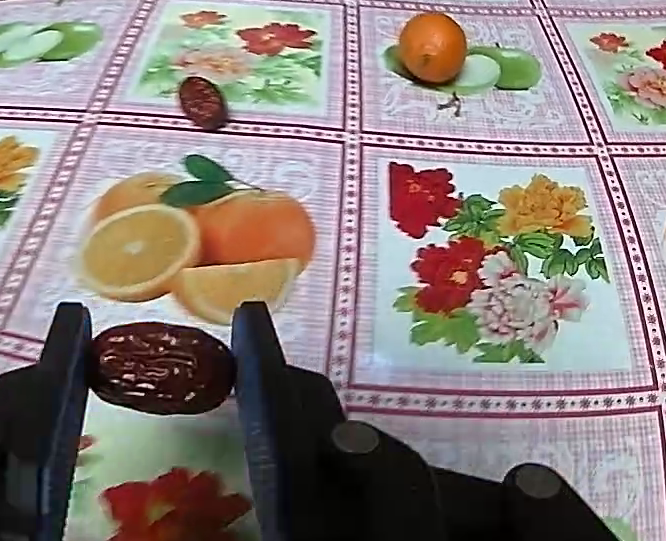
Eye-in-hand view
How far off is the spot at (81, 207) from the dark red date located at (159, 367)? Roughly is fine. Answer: I'd say 15 centimeters.
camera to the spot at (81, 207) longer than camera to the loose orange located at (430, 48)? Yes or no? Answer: no
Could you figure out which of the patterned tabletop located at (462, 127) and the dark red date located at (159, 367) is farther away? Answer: The patterned tabletop.
